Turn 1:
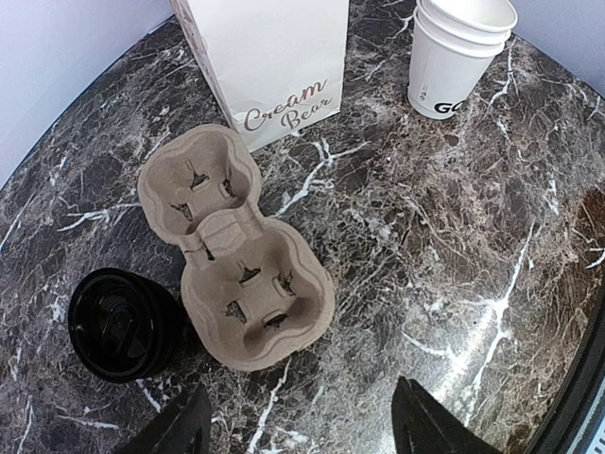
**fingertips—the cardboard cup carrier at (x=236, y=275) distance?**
approximately 19 centimetres

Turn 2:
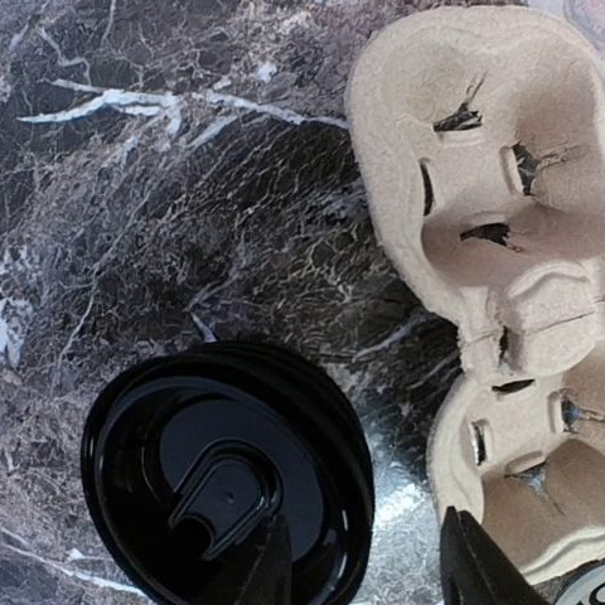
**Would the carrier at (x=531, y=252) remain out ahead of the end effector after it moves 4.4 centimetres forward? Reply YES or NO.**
YES

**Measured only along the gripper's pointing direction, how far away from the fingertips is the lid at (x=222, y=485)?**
approximately 2 centimetres

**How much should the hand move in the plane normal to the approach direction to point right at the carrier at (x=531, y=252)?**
6 centimetres to the right, 5 centimetres up

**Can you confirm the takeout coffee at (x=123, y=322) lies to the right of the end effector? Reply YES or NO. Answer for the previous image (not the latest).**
NO

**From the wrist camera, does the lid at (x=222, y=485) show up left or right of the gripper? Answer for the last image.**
left

